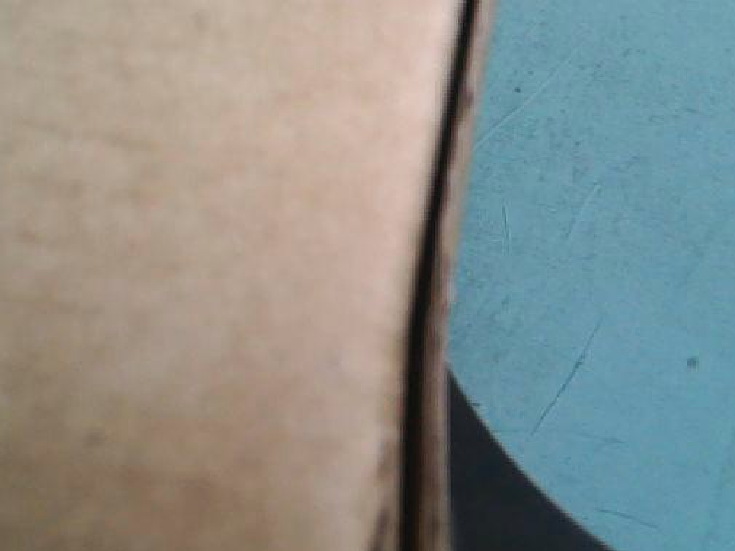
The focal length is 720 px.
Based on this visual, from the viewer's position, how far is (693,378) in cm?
23.9

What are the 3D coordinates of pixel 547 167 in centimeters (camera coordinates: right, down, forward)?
(6.7, -4.0, 26.2)

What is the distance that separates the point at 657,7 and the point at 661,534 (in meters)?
0.20

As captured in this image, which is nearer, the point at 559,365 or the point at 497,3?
the point at 559,365

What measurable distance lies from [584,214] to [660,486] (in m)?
0.09

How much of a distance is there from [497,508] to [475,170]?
193 mm

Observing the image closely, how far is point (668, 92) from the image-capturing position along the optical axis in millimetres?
272

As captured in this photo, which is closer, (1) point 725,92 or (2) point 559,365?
(2) point 559,365

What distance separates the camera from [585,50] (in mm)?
277

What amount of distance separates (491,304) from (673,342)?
0.06 m

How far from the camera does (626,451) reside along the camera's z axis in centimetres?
23.2

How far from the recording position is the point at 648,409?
23.6cm

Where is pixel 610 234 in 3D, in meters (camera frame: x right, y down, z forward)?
(0.086, -0.015, 0.254)

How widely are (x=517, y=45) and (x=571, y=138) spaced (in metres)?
0.04

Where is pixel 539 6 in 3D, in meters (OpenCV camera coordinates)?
(0.069, -0.109, 0.283)

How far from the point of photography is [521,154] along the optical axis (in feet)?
0.86

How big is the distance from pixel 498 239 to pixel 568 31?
0.10 m

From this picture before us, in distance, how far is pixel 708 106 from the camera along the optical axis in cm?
27.0

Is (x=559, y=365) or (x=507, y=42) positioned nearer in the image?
(x=559, y=365)

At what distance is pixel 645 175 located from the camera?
0.26 meters

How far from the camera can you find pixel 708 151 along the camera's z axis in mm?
265
